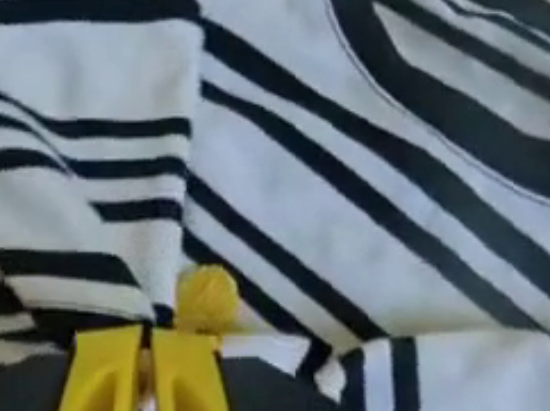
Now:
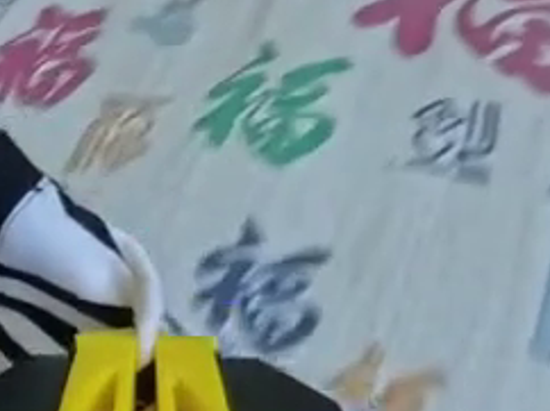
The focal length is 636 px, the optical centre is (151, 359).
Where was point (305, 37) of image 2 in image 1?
out of view
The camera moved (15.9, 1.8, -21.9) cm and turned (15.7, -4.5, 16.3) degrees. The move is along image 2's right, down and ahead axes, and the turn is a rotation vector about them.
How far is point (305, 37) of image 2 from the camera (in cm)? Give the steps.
In image 1: out of view, so can't triangulate
Depth by eye ≈ 45.8 cm
